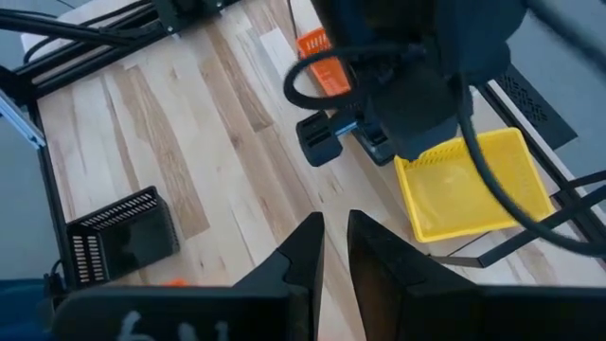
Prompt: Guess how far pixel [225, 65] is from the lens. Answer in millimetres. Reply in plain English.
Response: Pixel [225, 65] has a depth from the camera of 588mm.

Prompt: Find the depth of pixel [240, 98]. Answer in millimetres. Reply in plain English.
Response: In this image, the depth of pixel [240, 98] is roughly 563mm.

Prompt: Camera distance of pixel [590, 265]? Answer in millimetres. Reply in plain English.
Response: Seen from the camera, pixel [590, 265] lies at a depth of 418mm.

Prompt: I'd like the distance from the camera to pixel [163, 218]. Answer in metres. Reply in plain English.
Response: Looking through the camera, pixel [163, 218] is about 0.49m away.

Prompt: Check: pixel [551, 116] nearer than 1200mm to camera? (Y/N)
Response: Y

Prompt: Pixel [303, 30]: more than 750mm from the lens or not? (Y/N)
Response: N

